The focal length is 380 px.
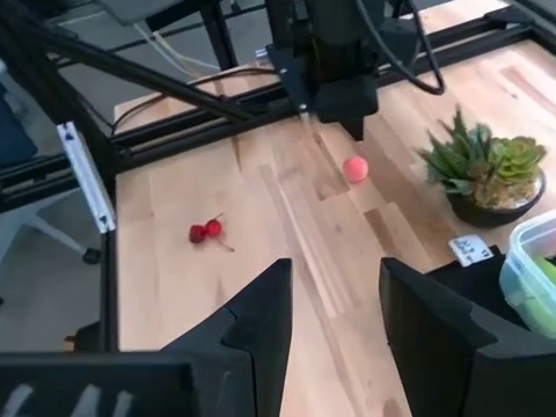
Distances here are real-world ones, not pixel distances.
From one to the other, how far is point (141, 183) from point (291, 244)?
0.856ft

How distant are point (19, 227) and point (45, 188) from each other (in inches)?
48.85

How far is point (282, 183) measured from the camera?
1.719 feet

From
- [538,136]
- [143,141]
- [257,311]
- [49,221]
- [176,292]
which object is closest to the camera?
[257,311]

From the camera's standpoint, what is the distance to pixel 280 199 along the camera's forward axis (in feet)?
1.663

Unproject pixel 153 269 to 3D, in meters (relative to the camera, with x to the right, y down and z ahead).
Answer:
(-0.154, 0.075, 0.478)

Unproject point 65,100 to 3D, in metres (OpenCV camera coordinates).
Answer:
(-0.272, -0.139, 0.500)

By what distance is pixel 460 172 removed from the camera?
0.371 m

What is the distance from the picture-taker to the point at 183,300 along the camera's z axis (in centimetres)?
44.2

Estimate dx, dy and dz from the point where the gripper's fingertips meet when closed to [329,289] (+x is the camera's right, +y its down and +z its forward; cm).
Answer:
(3.9, 7.1, 30.7)

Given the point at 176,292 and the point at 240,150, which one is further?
the point at 240,150

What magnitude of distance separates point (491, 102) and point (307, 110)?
0.279m

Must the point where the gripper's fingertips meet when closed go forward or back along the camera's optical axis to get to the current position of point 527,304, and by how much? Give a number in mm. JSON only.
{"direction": "forward", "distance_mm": 213}

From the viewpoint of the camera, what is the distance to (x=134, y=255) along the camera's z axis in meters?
0.496

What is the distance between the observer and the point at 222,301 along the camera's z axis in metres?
0.433

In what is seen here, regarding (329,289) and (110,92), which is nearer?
(329,289)

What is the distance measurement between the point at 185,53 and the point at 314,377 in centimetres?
250.0

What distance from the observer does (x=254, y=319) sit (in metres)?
0.069

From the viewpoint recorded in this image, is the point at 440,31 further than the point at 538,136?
Yes

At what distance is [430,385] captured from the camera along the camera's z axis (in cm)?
7.1

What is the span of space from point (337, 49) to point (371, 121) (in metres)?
0.209

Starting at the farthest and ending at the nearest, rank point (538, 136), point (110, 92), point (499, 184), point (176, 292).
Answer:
point (110, 92) → point (538, 136) → point (176, 292) → point (499, 184)

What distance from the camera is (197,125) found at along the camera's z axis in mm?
622

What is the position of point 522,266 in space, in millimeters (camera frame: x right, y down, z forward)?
(208, 50, 303)

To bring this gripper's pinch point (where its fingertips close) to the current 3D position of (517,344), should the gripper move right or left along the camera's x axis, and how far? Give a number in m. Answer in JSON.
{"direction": "right", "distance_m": 0.019}

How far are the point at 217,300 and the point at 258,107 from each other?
317 millimetres

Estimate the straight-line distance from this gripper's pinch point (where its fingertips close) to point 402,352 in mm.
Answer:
29
